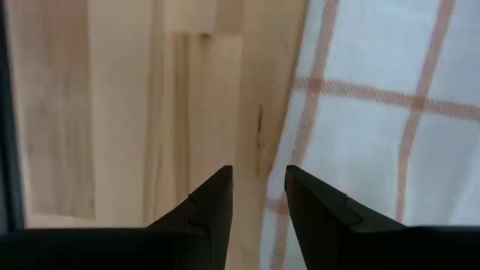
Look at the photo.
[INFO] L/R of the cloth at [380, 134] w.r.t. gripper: Right
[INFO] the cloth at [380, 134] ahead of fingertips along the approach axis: 3.3 cm
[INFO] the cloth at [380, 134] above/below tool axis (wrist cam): Up: 0.8 cm
